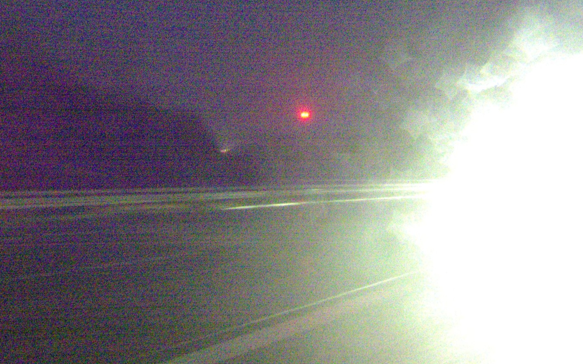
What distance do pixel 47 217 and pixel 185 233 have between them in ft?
17.6

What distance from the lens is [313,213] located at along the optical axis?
15.2 metres

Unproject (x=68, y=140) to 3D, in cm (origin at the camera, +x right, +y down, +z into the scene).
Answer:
(-1109, -198, 1942)

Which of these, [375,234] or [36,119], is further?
[36,119]

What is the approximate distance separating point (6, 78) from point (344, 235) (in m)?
18.0

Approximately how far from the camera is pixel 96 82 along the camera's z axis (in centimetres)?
1911

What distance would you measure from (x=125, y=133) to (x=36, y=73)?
6868 millimetres

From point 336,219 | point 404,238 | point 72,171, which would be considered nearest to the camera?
point 404,238

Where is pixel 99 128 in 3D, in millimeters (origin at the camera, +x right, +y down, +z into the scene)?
(-10441, -2795, 21240)

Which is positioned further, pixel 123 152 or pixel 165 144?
pixel 165 144

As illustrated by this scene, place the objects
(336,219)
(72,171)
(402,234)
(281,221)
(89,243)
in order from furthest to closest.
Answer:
(72,171)
(336,219)
(281,221)
(402,234)
(89,243)

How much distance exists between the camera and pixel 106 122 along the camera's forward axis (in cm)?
2172

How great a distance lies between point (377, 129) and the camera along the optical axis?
49.1m

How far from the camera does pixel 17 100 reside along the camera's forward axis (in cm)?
1857

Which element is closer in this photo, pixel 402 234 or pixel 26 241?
pixel 26 241

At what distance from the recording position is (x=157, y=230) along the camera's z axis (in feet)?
33.1

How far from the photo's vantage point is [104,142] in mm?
19561

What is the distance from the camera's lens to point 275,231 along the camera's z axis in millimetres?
10354

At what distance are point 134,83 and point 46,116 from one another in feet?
14.7

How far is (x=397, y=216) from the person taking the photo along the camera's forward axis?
49.2 feet

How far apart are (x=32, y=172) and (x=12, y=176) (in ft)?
2.43

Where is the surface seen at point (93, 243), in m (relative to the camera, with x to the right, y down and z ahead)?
(-4.13, 1.23, 8.22)

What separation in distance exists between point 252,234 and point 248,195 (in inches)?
373
